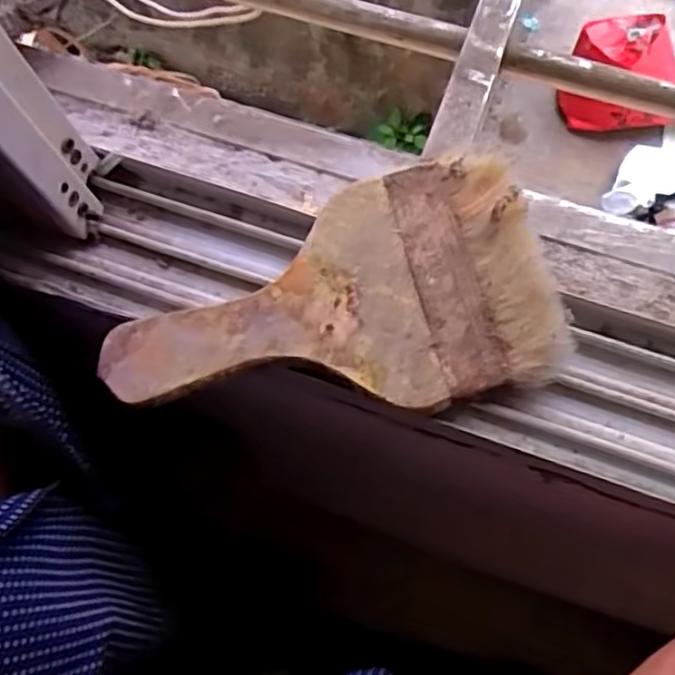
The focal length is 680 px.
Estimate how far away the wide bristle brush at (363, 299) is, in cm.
29.7
